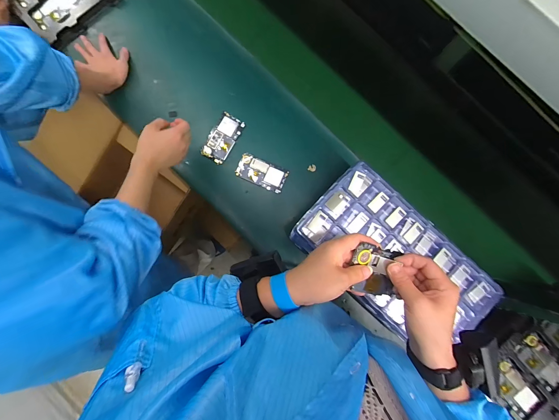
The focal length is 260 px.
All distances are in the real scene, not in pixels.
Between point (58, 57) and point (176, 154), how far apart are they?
28.7cm

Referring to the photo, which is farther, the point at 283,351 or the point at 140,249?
the point at 140,249

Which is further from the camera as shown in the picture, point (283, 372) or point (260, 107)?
point (260, 107)

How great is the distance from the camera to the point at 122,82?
0.659 m

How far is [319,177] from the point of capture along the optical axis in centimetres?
68.8

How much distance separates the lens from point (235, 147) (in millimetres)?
672

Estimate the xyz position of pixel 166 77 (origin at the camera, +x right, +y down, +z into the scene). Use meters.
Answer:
(-0.305, -0.357, 0.692)

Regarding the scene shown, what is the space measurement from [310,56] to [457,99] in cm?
42.3

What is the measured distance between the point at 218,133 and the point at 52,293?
0.529 m

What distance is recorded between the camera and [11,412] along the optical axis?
100.4 cm

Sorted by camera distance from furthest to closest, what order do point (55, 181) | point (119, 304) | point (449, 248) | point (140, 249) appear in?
1. point (449, 248)
2. point (55, 181)
3. point (140, 249)
4. point (119, 304)

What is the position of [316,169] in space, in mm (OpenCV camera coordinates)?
(98, -106, 678)

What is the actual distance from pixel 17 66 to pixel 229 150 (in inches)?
15.62

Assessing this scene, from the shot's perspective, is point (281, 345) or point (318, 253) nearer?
point (281, 345)

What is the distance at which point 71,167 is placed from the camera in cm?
86.4

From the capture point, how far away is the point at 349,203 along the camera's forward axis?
0.536 m

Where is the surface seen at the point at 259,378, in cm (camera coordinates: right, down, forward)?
(-1.7, 13.8, 21.0)

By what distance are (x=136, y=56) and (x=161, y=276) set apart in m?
0.581

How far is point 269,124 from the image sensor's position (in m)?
0.658

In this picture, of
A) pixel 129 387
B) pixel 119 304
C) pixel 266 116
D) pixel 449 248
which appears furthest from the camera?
pixel 266 116

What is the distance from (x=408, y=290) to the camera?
0.313 metres

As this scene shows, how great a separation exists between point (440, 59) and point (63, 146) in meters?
1.146

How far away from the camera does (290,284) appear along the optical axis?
0.968ft
